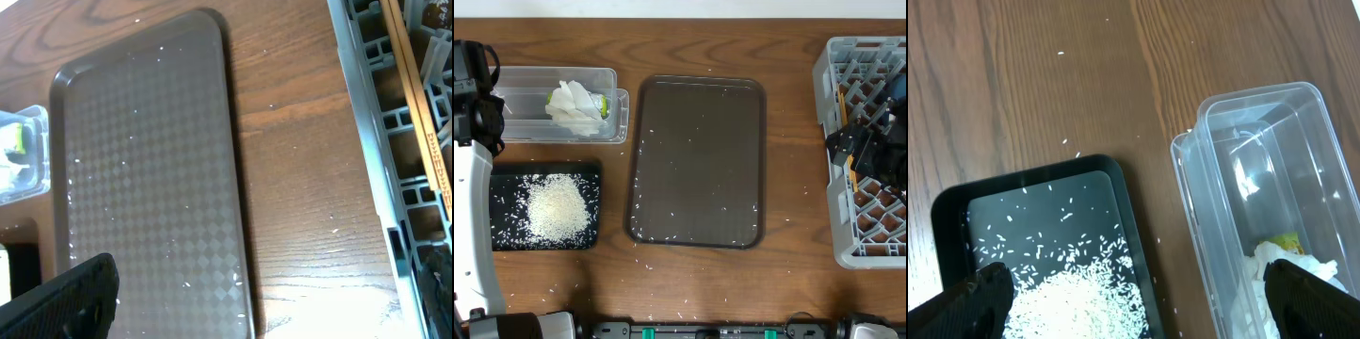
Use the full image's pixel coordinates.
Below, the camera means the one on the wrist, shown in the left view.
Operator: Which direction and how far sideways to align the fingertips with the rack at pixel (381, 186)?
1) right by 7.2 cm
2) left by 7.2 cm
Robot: 1) right by 7.2 cm
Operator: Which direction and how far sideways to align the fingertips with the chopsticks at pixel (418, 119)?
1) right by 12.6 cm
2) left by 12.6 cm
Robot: 1) right by 12.6 cm
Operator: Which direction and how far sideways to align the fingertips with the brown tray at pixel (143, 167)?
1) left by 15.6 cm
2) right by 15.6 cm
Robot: 1) left by 15.6 cm
